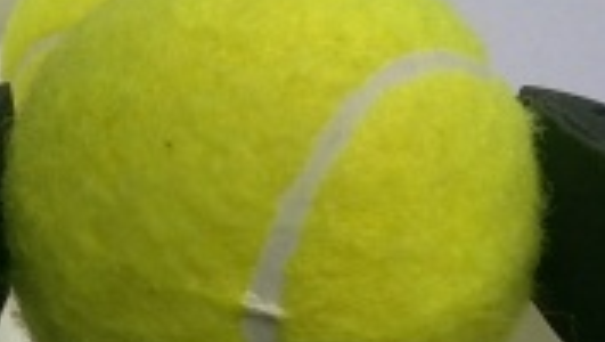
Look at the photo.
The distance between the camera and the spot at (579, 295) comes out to 95 millimetres.
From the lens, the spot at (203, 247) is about 75 millimetres away.
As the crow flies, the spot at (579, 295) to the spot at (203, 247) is 49 millimetres.
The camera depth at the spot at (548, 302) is 101 millimetres.
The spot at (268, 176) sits 75 millimetres from the camera.
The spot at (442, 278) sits 81 millimetres from the camera.
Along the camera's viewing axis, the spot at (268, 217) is 75 millimetres out.
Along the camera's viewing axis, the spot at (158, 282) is 77 millimetres out.
